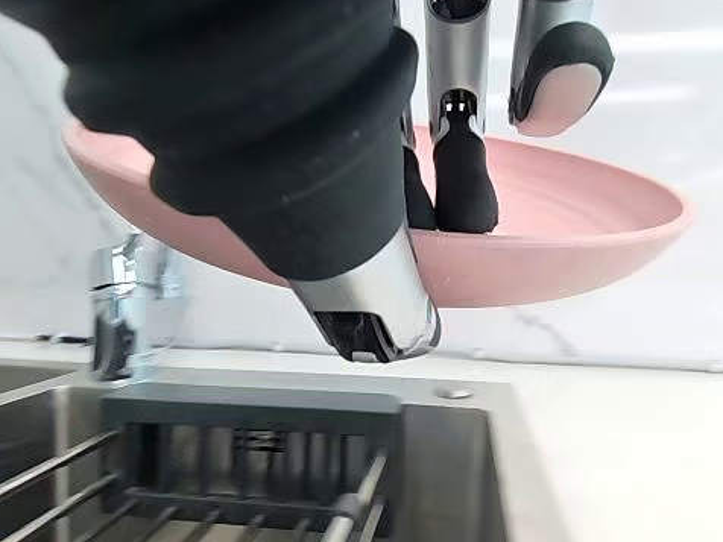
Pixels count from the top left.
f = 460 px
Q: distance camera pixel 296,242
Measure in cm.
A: That's 6.8 centimetres.
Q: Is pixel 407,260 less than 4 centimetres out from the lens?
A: no
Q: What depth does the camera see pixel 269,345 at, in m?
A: Depth: 0.506 metres.
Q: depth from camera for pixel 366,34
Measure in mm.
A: Close to 52 millimetres.
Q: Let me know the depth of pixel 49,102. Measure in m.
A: Approximately 0.524 metres.
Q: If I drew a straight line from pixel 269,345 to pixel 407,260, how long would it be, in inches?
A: Around 17.4 inches, point to point.
